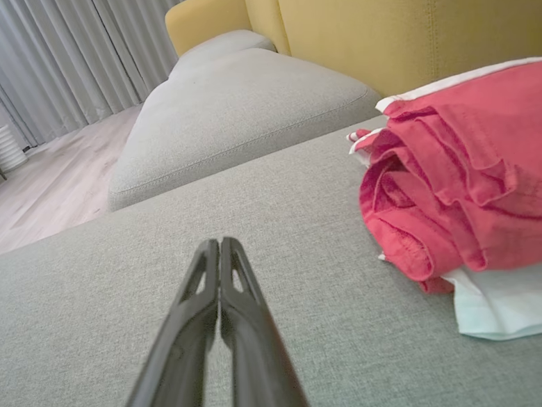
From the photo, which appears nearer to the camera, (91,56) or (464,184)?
(464,184)

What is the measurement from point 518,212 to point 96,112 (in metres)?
3.862

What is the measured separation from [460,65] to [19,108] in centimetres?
397.9

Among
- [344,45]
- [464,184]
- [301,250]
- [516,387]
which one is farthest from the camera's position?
[344,45]

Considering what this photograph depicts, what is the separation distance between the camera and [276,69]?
878mm

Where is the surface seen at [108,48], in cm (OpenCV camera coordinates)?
(-155.9, -149.7, 315.9)

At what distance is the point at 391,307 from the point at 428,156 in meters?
0.082

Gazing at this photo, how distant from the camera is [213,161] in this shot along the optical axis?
607mm

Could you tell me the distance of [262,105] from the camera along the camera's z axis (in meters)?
0.666

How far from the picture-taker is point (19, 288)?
0.307m

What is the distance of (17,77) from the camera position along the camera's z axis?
10.140 ft

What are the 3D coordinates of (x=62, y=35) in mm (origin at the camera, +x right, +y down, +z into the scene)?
(-1961, -1601, 3029)

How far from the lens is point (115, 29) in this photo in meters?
3.107

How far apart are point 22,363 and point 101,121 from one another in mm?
3647

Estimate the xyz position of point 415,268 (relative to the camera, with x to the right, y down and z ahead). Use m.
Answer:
(0.073, 0.034, 0.186)

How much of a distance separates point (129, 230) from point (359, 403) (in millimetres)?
276

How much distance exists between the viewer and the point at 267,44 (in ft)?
5.563

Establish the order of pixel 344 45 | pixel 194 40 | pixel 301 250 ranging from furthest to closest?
pixel 194 40
pixel 344 45
pixel 301 250

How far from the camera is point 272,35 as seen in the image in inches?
66.88

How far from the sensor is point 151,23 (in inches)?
123.70

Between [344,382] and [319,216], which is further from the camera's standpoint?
[319,216]

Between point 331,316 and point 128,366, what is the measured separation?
12.5 centimetres
